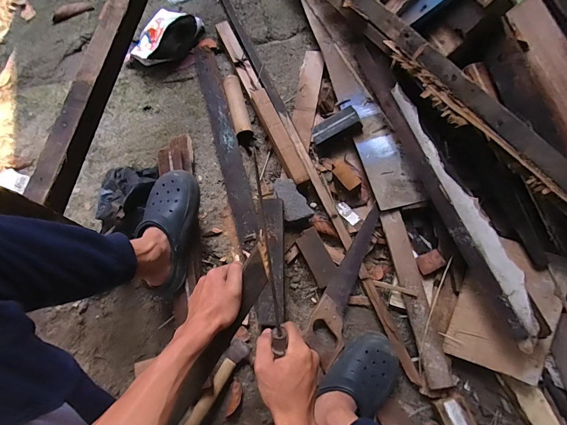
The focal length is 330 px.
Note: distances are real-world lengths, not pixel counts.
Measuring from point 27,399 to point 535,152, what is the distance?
840 millimetres

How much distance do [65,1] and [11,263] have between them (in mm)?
1132

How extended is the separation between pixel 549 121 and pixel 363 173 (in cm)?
37.3

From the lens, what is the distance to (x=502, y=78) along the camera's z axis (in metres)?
0.76

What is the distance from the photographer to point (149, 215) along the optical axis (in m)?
0.71

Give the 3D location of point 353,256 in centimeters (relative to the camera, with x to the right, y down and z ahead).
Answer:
(15.8, 10.1, 78.3)

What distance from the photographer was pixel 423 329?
72.9 centimetres

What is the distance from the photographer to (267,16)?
1041 mm

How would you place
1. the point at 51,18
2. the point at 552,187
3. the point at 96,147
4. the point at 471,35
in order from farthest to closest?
1. the point at 51,18
2. the point at 96,147
3. the point at 471,35
4. the point at 552,187

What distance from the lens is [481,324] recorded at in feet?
2.39

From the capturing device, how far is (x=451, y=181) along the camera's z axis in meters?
0.73

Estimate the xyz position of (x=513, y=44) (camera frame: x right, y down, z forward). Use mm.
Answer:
(482, -355, 748)

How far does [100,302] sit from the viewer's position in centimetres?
80.2

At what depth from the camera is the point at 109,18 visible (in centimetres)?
63.4

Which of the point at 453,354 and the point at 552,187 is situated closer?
the point at 552,187

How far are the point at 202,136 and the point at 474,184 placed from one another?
0.69 metres

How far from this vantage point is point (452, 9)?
76.4cm

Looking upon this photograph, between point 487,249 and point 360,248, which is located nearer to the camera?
point 487,249

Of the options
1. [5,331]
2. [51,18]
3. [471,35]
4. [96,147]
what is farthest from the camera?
[51,18]

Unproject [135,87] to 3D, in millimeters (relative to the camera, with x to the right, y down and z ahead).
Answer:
(-440, -370, 953)

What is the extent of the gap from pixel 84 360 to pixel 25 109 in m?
0.73

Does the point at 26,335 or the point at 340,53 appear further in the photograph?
the point at 340,53

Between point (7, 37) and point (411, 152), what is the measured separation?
4.162 feet
